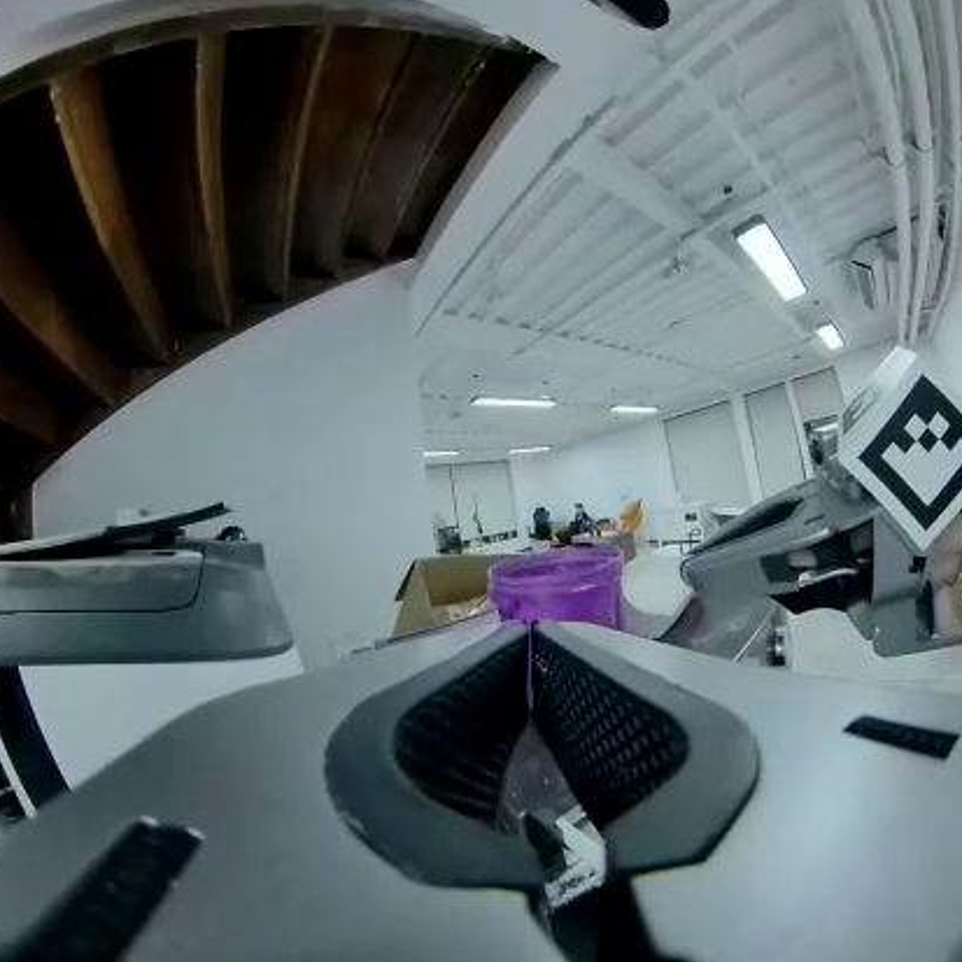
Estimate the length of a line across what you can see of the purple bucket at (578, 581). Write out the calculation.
True span ~ 14.1 cm
Edges: (490, 588), (618, 588)
Apparent span = 618 - 490 = 128 px
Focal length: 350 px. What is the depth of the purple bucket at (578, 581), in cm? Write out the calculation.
Depth = focal length * true span / apparent span = 350 * 14.1 / 128 = 38.6 cm
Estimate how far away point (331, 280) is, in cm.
143.6
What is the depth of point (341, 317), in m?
1.48
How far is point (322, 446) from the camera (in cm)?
140.0
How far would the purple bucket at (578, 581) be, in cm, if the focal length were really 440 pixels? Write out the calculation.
Depth = focal length * true span / apparent span = 440 * 14.1 / 128 = 48.5 cm
